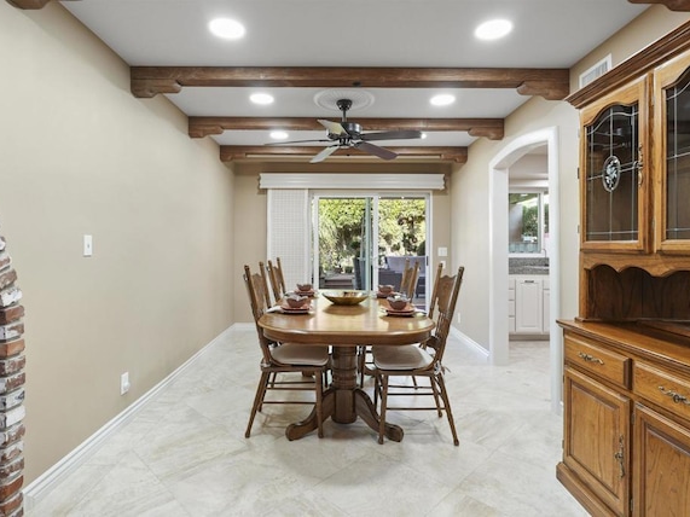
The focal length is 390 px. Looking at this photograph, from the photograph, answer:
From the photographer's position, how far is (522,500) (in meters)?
1.93

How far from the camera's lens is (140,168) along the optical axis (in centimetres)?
293

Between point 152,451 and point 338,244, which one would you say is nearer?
point 152,451

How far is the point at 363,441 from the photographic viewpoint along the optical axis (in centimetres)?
247

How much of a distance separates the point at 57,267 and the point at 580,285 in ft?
8.98

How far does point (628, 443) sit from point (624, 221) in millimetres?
936

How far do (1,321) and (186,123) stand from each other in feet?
9.29

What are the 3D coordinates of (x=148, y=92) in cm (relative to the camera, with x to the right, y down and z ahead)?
(-144, -121, 280)

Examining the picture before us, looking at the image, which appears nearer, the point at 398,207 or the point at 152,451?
the point at 152,451

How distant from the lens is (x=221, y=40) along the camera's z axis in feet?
8.00

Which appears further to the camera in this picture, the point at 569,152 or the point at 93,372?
the point at 569,152

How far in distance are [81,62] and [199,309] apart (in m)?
2.69

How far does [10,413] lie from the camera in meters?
1.61

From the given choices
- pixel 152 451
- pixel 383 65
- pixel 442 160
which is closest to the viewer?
pixel 152 451

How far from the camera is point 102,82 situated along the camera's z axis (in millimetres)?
2422

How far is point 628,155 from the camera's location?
1784 millimetres

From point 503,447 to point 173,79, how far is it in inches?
131

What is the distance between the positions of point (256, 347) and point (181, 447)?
8.02ft

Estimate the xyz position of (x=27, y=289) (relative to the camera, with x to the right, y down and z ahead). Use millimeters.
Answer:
(-1517, 147, 1810)

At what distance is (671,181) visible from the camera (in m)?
1.57

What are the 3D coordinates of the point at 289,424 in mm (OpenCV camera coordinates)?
(-387, 1147, 2684)

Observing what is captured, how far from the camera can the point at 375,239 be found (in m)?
5.88

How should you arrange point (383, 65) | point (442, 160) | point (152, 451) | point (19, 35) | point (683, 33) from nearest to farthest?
point (683, 33), point (19, 35), point (152, 451), point (383, 65), point (442, 160)
